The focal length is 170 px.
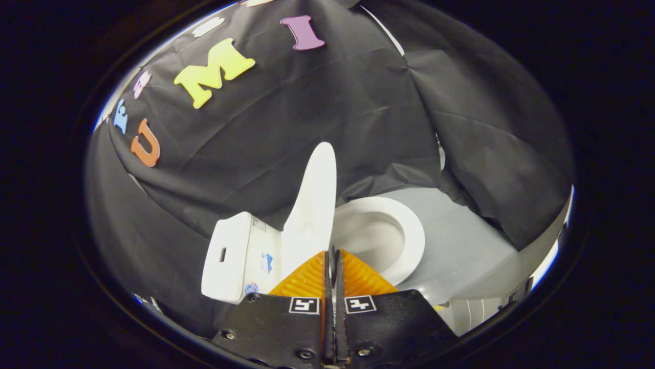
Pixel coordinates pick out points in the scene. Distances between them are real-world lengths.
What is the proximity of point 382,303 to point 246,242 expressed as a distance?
481 millimetres

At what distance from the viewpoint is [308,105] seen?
2.443 ft

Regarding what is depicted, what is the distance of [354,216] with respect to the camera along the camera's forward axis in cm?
57.7

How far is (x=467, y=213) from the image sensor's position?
68.1 cm

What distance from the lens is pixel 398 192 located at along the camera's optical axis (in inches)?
39.87

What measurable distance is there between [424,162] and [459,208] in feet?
1.34

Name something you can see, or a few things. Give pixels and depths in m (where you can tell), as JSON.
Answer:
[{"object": "white panel", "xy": [476, 312]}, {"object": "white tank", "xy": [230, 256], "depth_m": 0.373}, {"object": "pale grey floor", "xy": [460, 241], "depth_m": 0.588}]

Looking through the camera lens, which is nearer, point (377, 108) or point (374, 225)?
point (374, 225)

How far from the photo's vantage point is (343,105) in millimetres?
791

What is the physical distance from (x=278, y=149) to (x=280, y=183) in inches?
11.03

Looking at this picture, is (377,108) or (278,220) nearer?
(377,108)

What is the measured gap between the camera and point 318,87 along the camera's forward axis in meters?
0.68

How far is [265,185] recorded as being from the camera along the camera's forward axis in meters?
1.02

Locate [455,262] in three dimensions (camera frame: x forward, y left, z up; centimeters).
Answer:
(52.0, -57.9, -40.6)

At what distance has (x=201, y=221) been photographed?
97.1 cm

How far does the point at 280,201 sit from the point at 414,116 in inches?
42.08

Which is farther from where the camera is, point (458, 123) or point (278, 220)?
point (278, 220)

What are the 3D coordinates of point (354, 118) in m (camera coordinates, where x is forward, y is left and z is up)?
(0.861, -0.130, 0.447)
